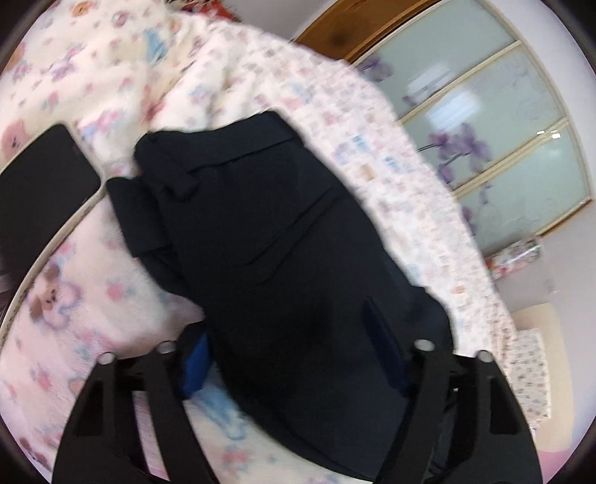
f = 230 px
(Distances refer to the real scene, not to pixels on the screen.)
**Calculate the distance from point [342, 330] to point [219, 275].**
7.8 cm

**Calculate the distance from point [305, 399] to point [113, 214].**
13.4 cm

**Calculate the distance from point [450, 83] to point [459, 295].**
193.2 cm

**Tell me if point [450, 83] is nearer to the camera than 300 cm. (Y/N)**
Y

